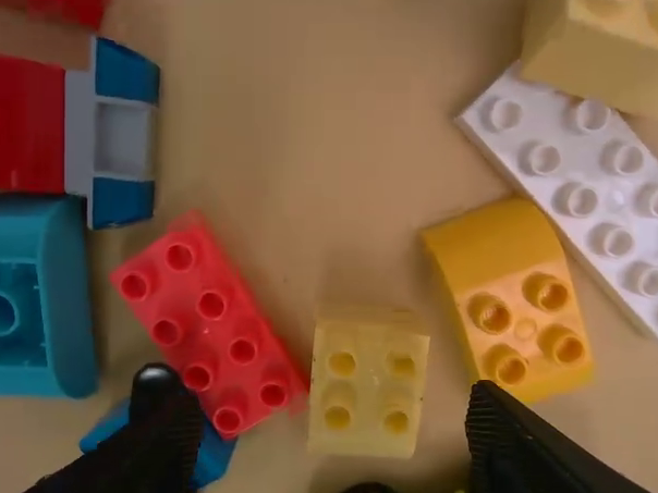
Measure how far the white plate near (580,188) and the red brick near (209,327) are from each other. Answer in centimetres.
11.5

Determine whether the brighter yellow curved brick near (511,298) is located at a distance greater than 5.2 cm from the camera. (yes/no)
Yes

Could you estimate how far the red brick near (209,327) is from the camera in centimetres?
12.8

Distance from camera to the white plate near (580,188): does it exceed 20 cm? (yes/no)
No

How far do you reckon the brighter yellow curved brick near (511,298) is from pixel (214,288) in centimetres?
8.5

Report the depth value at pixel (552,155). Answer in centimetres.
12.0

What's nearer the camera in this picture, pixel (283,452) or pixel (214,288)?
pixel (214,288)

